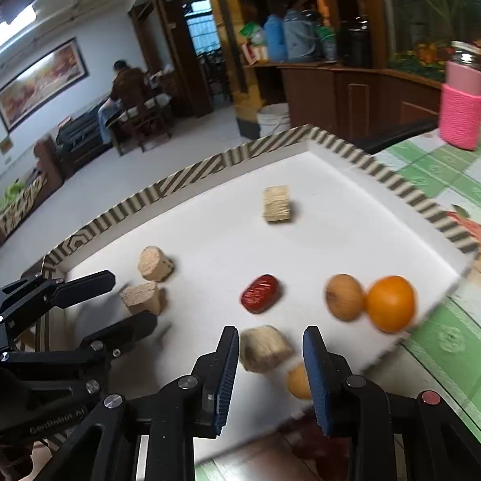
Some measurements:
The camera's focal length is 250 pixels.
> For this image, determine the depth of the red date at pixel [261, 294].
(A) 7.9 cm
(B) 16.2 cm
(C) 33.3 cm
B
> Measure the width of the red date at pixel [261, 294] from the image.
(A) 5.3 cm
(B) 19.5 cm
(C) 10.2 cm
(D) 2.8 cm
D
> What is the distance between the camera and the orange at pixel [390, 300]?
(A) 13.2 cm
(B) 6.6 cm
A
